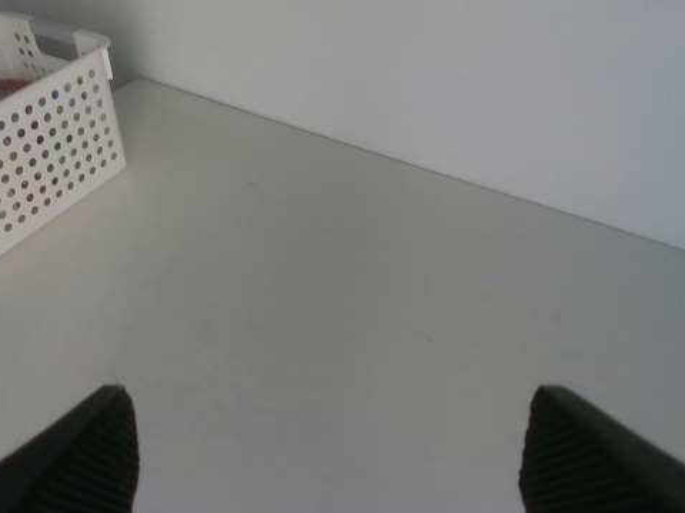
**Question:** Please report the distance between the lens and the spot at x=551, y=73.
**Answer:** 56.5 cm

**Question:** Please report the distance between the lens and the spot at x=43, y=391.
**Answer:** 48.1 cm

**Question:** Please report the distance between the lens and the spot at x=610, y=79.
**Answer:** 54.3 cm

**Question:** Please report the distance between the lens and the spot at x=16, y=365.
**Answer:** 50.0 cm

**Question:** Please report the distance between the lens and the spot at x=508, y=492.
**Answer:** 42.6 cm

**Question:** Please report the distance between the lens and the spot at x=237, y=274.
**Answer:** 58.4 cm

